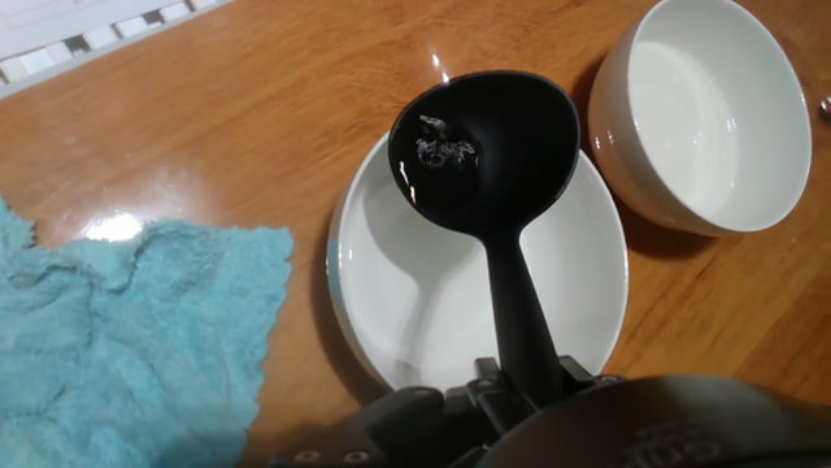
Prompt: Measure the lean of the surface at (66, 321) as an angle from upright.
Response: 70°.

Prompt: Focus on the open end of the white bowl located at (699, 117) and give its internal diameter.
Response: 17.4 cm.

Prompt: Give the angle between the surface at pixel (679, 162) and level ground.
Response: 2°.

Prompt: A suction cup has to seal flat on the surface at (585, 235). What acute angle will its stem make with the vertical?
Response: 75°.

